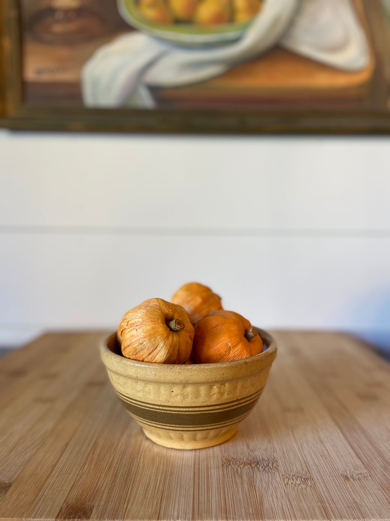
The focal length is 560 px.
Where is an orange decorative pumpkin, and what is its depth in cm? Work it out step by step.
Position in the image: (156, 333)
Edges: (118, 328), (193, 337)
Size in pixels = √((193 - 118)² + (337 - 328)²) = 76 px
Real size ≈ 6.6 cm
Depth = focal length · real size / size in pixels = 560 · 6.6 / 76 = 48.6 cm
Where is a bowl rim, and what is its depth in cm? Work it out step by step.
Position in the image: (190, 366)
Edges: (103, 360), (274, 355)
Size in pixels = √((274 - 103)² + (360 - 355)²) = 171 px
Real size ≈ 15.0 cm
Depth = focal length · real size / size in pixels = 560 · 15.0 / 171 = 49.1 cm
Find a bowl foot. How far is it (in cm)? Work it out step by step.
Position in the image: (190, 437)
Edges: (147, 437), (233, 435)
Size in pixels = √((233 - 147)² + (437 - 435)²) = 86 px
Real size ≈ 7.9 cm
Depth = focal length · real size / size in pixels = 560 · 7.9 / 86 = 51.4 cm
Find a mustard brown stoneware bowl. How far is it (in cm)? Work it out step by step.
Position in the image: (187, 394)
Edges: (117, 394), (259, 395)
Size in pixels = √((259 - 117)² + (395 - 394)²) = 142 px
Real size ≈ 12.4 cm
Depth = focal length · real size / size in pixels = 560 · 12.4 / 142 = 48.9 cm
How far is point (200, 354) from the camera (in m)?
0.512
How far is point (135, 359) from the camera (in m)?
0.492
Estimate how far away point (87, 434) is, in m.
0.550
